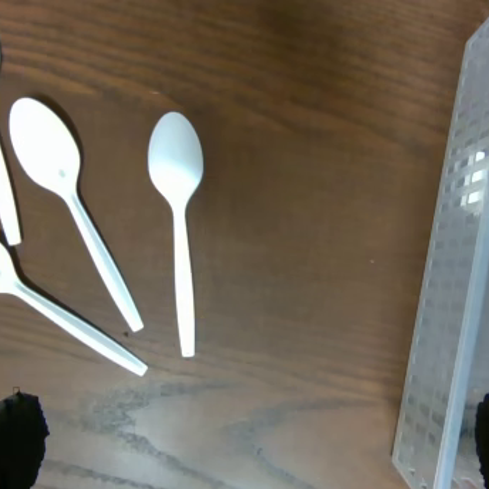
**Work out how far left or right the white plastic spoon at (174,151) is from the claw. [millimeters] Digits only. Count right as positive.**
-55

**how far forward must the claw go to be level with the white plastic spoon at (174,151)
[millimeters] Digits only.**
245

